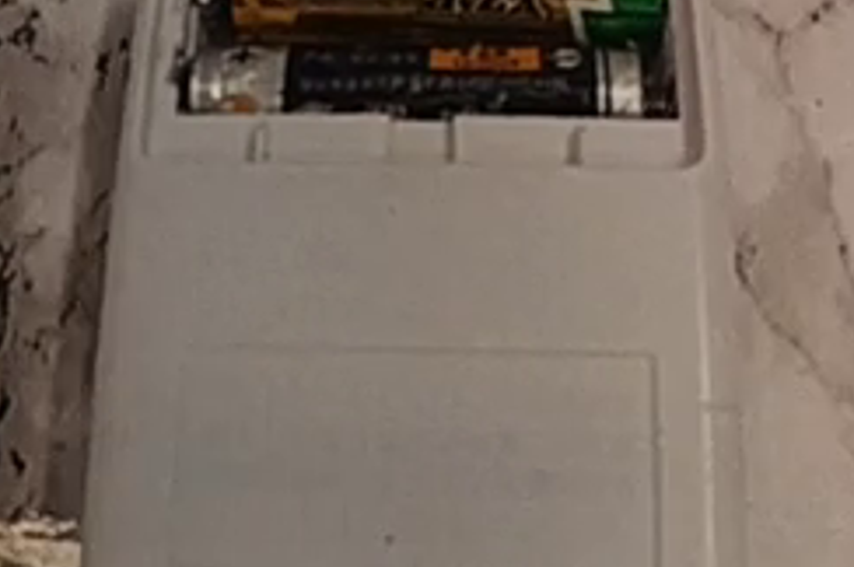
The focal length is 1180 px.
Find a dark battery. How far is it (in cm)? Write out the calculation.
Location: (411, 82)
Edges: (187, 80), (649, 80)
Size in the image = 649 - 187 = 462 px
Physical size ≈ 4.1 cm
Depth = focal length × physical size / size in the image = 1180 × 4.1 / 462 = 10.5 cm
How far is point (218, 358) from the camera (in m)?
0.09
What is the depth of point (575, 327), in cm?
9.2
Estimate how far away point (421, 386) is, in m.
0.09
